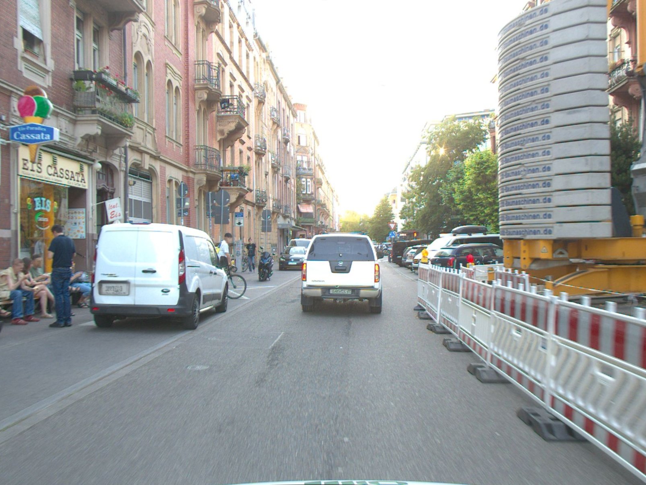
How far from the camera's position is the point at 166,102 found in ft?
81.2

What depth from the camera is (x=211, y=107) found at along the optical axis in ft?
100

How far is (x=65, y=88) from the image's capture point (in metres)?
16.0

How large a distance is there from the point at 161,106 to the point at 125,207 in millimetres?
5502

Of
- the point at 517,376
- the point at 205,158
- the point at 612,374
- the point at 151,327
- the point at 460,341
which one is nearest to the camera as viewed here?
the point at 612,374

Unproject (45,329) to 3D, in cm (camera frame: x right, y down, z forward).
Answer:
(-485, 145, 1138)

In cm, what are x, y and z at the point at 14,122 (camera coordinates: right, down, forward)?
(-640, -236, 1349)

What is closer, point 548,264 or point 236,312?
point 548,264

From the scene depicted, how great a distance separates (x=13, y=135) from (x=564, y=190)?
418 inches

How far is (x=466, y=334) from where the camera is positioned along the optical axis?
9.61 meters

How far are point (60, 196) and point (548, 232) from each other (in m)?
12.1

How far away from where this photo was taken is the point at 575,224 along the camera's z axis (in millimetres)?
11149

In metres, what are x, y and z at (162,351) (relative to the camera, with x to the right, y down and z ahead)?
(-2.32, 1.49, 9.39)

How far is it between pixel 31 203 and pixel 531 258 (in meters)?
12.8

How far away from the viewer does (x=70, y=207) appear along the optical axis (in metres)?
17.2

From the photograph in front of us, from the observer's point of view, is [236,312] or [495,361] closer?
[495,361]

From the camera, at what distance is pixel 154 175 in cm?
2317

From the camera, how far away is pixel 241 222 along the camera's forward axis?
35.8 meters

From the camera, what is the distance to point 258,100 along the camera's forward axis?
45.6m

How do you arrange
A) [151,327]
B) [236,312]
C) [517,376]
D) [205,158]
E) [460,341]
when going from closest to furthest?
[517,376]
[460,341]
[151,327]
[236,312]
[205,158]

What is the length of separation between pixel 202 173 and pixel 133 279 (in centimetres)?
1744

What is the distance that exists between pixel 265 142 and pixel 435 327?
4099 centimetres

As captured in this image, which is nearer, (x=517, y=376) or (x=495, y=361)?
(x=517, y=376)
